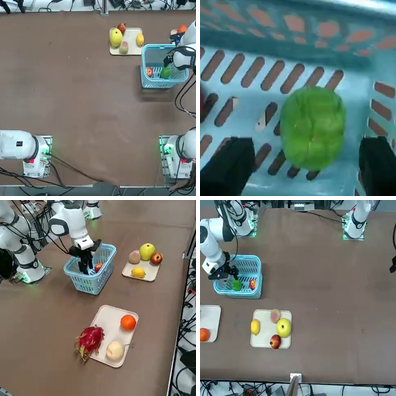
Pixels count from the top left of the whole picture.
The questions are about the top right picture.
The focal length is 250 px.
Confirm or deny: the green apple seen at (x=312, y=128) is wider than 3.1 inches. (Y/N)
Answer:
N
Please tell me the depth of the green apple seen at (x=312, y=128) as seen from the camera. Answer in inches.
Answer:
About 8.1 inches
